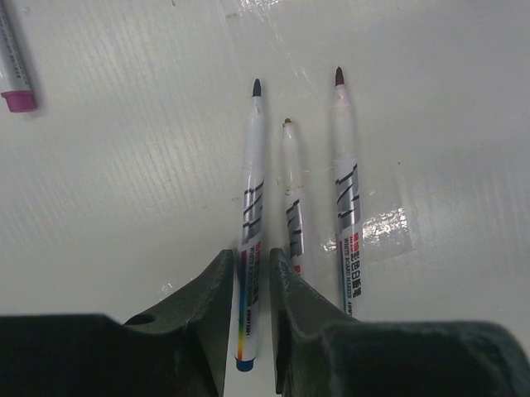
fingertips to the silvery-white pen seen at (344, 163), forward component along the gripper's pointing direction only? [inches] Reply in plain English.
Looks like 0.8 inches.
Is the robot's tool lined up with the silvery-white pen seen at (344, 163), allowing 1 inch of error? Yes or no?
no
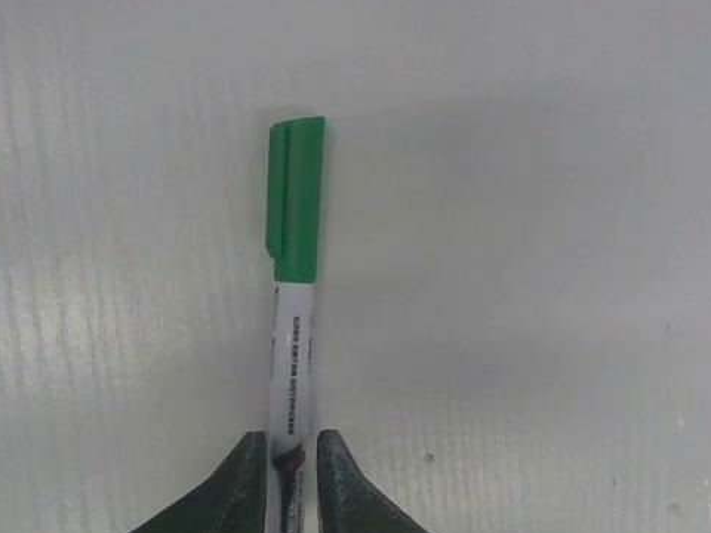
fingertips to the green-ended pen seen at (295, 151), forward component along the gripper's pointing direction only? [inches] Reply in plain English.
Looks like 1.9 inches.
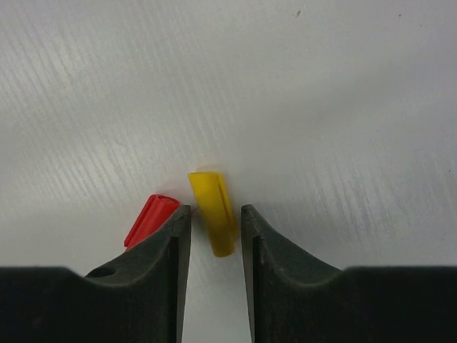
fingertips to the yellow cap seen at (208, 184), forward component along the gripper's pointing direction only? [inches] Reply in plain English.
Looks like 0.3 inches.
